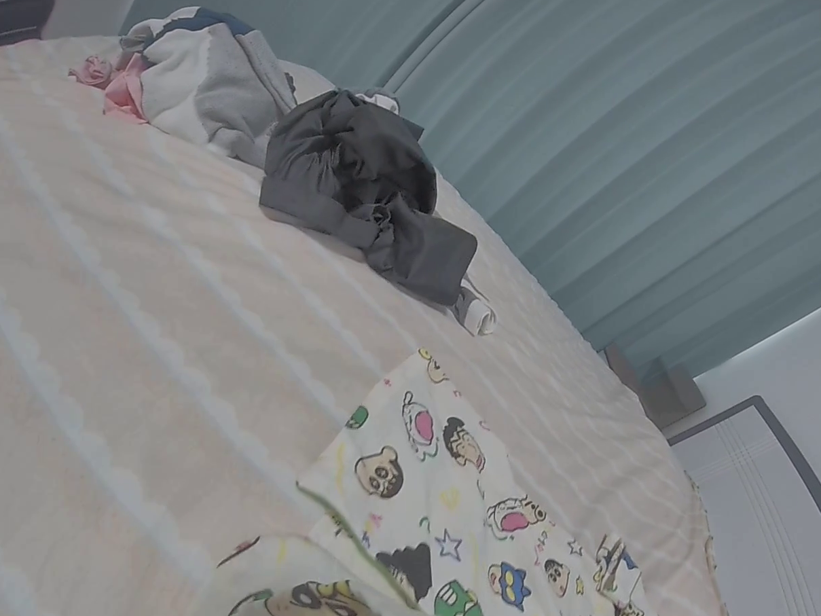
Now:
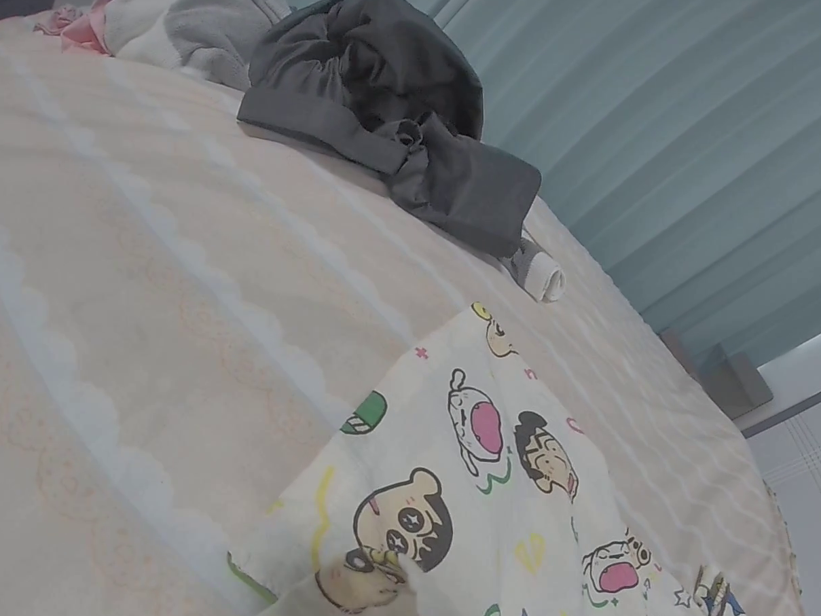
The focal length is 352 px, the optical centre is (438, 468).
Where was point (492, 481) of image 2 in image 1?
[425, 455]
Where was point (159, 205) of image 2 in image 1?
[226, 285]
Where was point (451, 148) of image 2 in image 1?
[411, 225]
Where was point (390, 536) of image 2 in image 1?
[371, 479]
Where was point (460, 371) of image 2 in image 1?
[409, 392]
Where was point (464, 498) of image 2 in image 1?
[410, 463]
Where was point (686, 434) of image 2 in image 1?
[604, 435]
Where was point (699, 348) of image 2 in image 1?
[641, 360]
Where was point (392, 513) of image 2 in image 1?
[371, 469]
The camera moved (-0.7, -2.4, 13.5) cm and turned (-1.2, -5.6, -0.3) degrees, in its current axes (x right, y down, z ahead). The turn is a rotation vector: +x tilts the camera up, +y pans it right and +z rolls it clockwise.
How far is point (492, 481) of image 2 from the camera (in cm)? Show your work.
Same point in image 1: (425, 455)
Lens distortion: small
Corrected for the turn = (425, 455) rotated by (1.2, 5.6, 0.3) degrees = (460, 448)
Parallax in y = 448 - 481 = -33 px
Pixels from centre = 448 - 468 = -20 px
Depth = (focal length * move down - pixels from centre * move ahead) / parallax = (352 * (-2.4) - (-20) * 13.5) / (-33) = (-844.8 - (-270)) / (-33) = -574.8 / (-33) = 17.4 cm
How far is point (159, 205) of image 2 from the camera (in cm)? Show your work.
Same point in image 1: (226, 285)
Lens distortion: too large to triangulate
Estimated depth ≈ 12.5 cm
